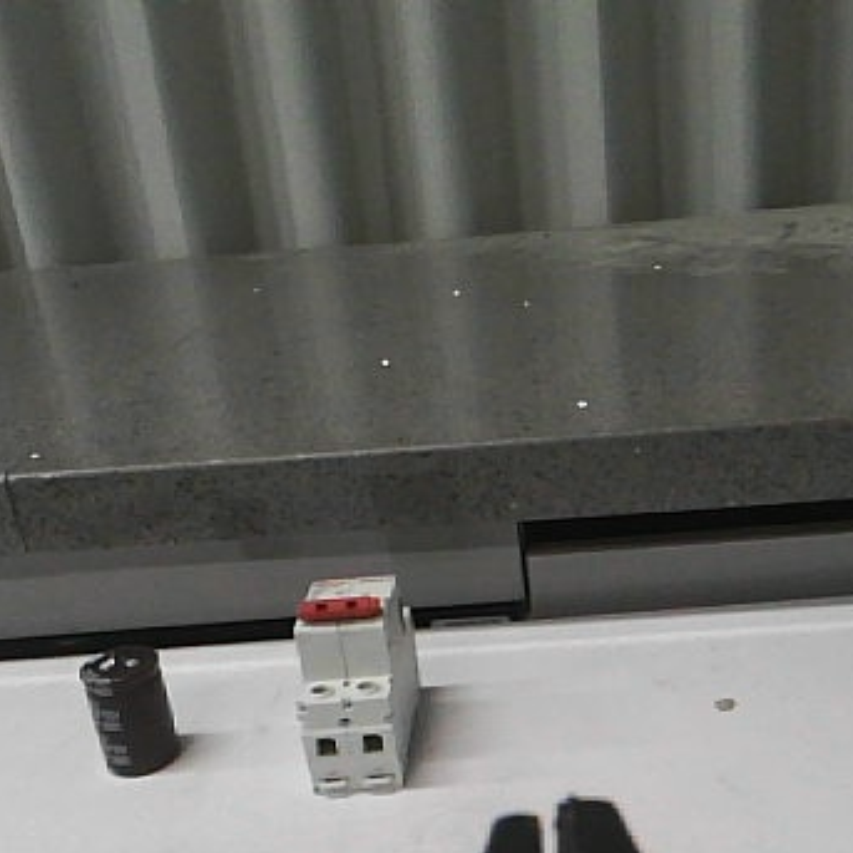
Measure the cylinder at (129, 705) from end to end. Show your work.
Real span ≈ 5.0 cm
Edges: (114, 651), (148, 771)
Span in pixels = √((148 − 114)² + (771 − 651)²) = 125 px
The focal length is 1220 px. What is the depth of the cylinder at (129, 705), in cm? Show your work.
Depth = focal length × real span ÷ span in pixels = 1220 × 5.0 ÷ 125 = 48.8 cm
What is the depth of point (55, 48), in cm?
104.9
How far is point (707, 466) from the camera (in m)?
0.54
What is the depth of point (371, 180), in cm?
109.7
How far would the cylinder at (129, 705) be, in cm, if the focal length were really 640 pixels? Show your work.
Depth = focal length × real span ÷ span in pixels = 640 × 5.0 ÷ 125 = 25.6 cm
